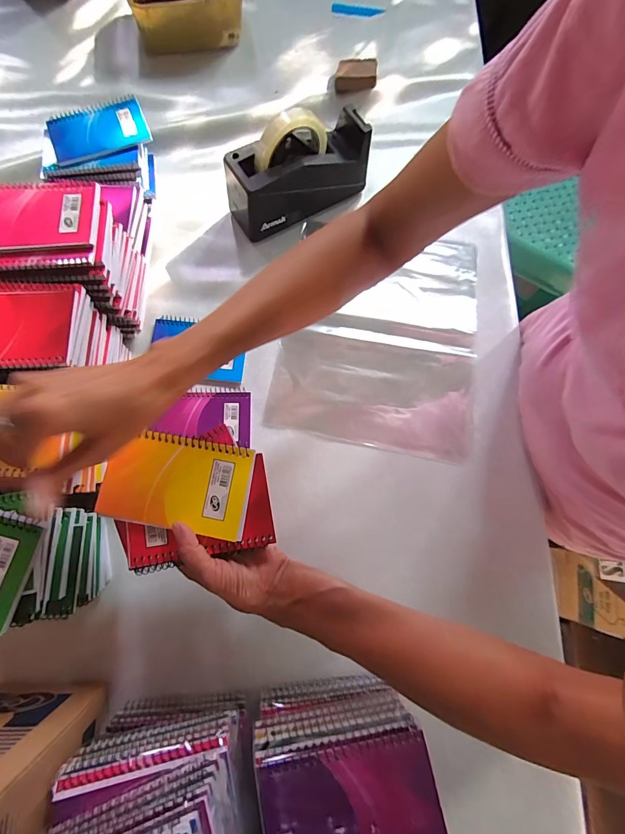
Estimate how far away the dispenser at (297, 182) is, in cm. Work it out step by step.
Opposite edges: (228, 200), (371, 141)
Actual size ≈ 21.5 cm
Apparent size = √((371 − 228)² + (200 − 141)²) = 155 px
Focal length ≈ 360 px
Distance = focal length × actual size / apparent size = 360 × 21.5 / 155 = 49.9 cm
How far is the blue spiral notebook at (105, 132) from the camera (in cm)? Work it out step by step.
Opposite edges: (51, 144), (145, 118)
Actual size ≈ 13.5 cm
Apparent size = √((145 − 51)² + (144 − 118)²) = 98 px
Distance = focal length × actual size / apparent size = 360 × 13.5 / 98 = 49.6 cm
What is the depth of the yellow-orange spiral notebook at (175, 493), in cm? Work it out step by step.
Opposite edges: (105, 469), (248, 497)
Actual size ≈ 13.0 cm
Apparent size = √((248 − 105)² + (497 − 469)²) = 146 px
Distance = focal length × actual size / apparent size = 360 × 13.0 / 146 = 32.1 cm
